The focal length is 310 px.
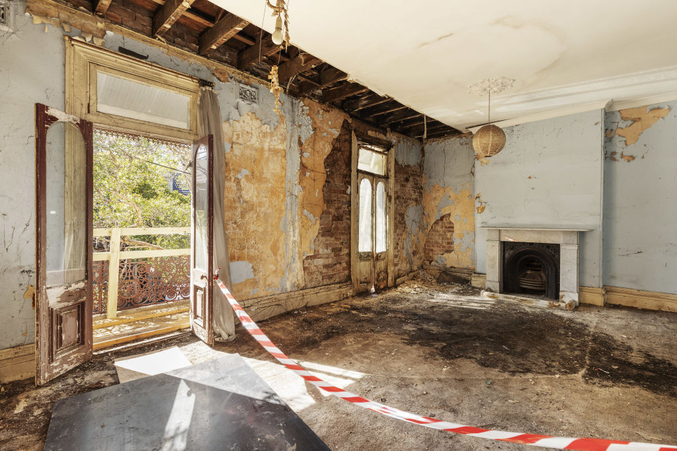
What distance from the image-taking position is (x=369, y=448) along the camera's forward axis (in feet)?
6.04

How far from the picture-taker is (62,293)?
8.75 ft

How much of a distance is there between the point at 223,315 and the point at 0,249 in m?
1.94

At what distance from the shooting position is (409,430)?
2.02m

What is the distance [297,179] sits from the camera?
4613 mm

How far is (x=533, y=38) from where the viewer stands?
10.3 feet

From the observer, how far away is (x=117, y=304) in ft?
14.5

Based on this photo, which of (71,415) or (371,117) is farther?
(371,117)

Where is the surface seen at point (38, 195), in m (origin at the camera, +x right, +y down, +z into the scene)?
(-2.34, -0.24, 2.42)

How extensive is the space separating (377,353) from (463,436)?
1.23 meters

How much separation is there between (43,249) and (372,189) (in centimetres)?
471

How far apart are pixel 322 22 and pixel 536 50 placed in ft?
7.64

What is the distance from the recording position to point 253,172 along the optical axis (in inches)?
159

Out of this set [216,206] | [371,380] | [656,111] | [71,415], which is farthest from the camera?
[656,111]

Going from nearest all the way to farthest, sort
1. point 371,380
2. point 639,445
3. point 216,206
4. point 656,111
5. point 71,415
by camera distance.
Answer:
point 639,445 < point 71,415 < point 371,380 < point 216,206 < point 656,111

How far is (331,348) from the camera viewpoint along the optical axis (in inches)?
128

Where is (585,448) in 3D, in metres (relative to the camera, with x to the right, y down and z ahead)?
(0.98, 0.88, 1.23)

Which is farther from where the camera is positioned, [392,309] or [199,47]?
[392,309]

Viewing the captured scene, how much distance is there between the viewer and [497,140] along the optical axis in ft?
13.8

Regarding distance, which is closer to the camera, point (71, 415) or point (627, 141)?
point (71, 415)

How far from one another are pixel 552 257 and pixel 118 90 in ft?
20.8

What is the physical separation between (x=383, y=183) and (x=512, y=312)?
3172mm

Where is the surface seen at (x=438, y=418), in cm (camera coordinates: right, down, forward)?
(68, 131, 211)
